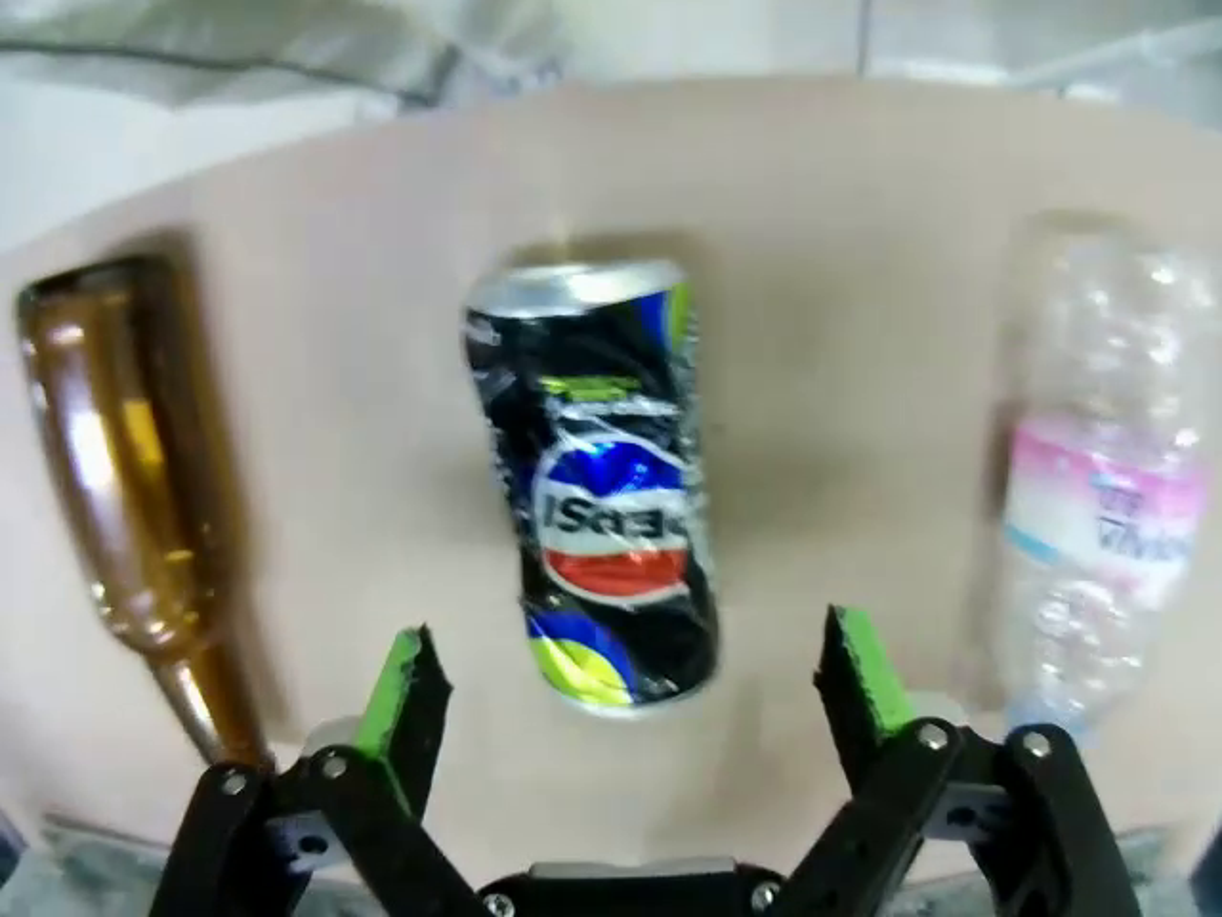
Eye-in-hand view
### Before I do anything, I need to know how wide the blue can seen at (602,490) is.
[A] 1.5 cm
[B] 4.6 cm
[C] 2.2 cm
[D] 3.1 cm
[B]

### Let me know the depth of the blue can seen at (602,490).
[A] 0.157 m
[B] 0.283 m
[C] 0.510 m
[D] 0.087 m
[A]

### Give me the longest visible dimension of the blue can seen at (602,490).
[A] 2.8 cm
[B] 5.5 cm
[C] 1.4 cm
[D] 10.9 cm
[D]

